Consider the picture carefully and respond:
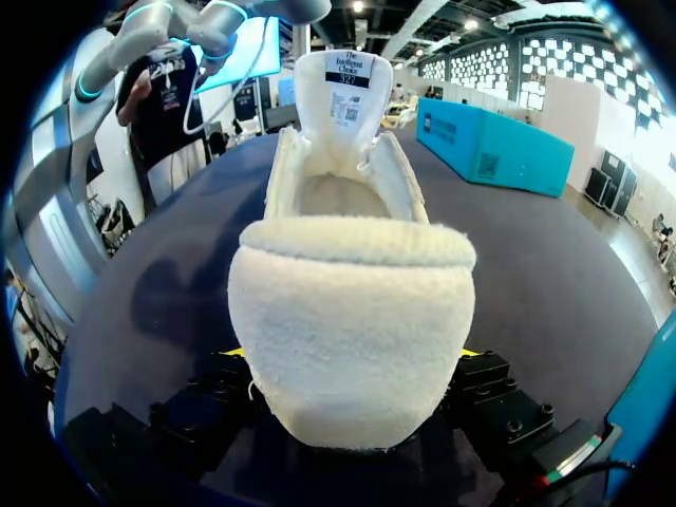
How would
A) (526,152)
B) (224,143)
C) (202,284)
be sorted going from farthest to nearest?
(224,143)
(526,152)
(202,284)

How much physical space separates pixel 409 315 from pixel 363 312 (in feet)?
0.04

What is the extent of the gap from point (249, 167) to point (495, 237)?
0.49m

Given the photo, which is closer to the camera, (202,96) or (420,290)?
(420,290)

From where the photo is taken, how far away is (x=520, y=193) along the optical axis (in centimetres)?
33.3

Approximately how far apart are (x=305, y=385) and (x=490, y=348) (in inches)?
5.53

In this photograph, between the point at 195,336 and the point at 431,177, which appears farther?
the point at 431,177

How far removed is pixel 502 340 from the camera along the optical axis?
133 mm

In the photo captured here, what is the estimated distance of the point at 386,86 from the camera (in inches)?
4.20

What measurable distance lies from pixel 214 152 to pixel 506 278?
353.6cm

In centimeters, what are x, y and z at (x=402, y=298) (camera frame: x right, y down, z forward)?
(1.1, 0.9, 4.8)

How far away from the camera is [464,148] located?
0.34 metres

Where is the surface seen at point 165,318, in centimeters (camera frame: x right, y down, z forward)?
(-17.5, 5.5, 14.7)

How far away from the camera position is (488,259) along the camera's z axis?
0.655ft

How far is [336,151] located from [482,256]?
173mm

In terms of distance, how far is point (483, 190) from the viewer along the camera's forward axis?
1.071ft

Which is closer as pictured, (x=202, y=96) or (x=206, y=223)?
(x=206, y=223)

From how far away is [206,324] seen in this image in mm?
148

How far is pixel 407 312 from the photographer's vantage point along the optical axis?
0.05 metres

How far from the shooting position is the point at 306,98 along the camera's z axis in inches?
4.96

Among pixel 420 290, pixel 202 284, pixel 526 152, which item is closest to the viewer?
pixel 420 290

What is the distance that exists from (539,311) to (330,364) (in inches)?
7.96

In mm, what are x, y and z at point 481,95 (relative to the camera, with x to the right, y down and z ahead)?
(3536, -4528, 4111)
